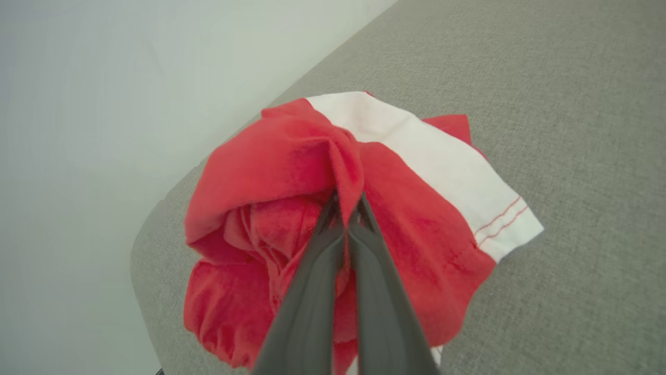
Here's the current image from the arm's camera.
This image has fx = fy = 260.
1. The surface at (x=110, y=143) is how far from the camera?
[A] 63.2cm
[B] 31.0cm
B
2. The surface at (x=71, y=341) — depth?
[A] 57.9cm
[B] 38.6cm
B
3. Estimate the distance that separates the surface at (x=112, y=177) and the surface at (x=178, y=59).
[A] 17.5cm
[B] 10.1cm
A
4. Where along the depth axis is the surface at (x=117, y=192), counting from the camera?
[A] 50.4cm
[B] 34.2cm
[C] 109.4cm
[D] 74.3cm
B
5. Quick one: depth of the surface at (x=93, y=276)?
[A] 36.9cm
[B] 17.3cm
A
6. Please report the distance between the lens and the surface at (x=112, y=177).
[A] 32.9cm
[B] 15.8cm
A
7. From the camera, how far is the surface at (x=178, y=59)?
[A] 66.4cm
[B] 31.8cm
B
